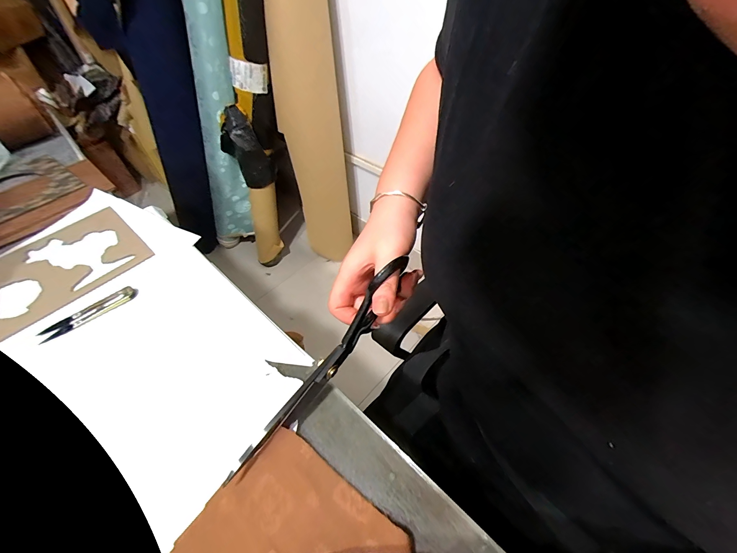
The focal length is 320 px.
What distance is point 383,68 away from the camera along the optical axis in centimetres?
104.7

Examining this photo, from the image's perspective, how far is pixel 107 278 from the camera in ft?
1.375

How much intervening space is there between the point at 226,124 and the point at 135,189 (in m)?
1.388

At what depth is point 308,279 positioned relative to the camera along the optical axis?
137.4cm

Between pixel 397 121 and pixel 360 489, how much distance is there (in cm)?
119.0

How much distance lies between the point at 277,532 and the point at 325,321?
984 mm

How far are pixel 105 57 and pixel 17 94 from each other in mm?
697

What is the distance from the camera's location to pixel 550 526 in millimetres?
270

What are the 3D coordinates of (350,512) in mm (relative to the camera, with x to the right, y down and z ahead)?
(-14, 182, 245)

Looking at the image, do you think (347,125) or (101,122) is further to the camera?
(101,122)

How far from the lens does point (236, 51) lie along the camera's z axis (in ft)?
2.894

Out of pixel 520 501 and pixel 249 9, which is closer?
pixel 520 501

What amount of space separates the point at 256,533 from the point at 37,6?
8.464 ft

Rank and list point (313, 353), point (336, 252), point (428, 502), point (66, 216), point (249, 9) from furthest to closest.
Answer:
point (336, 252) > point (313, 353) > point (249, 9) > point (66, 216) > point (428, 502)

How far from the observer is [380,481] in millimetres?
260

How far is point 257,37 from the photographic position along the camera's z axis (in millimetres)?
871

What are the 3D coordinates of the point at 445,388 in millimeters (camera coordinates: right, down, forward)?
(92, 133, 380)

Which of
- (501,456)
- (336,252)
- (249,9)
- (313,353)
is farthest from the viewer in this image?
(336,252)

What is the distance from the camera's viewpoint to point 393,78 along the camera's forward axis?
109.0cm

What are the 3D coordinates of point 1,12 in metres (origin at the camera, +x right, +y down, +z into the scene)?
(-1.825, -1.311, 1.577)

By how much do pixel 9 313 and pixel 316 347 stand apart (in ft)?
2.787

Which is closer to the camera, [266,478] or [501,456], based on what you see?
[266,478]

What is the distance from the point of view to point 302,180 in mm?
1205
